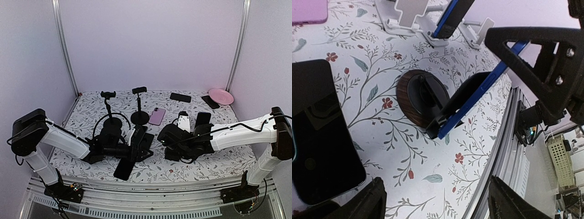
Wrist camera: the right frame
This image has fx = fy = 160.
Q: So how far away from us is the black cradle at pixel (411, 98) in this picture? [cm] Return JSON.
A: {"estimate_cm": 20.1}
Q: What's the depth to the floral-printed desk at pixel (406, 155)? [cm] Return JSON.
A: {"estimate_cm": 17.5}
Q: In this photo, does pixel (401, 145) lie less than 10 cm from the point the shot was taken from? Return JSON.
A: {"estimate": false}
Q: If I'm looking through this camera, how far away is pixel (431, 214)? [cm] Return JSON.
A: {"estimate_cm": 15.7}
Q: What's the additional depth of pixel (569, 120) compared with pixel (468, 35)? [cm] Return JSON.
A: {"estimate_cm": 8.5}
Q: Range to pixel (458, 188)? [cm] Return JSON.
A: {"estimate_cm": 19.9}
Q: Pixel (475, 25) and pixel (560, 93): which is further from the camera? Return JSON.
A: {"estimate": "pixel (475, 25)"}
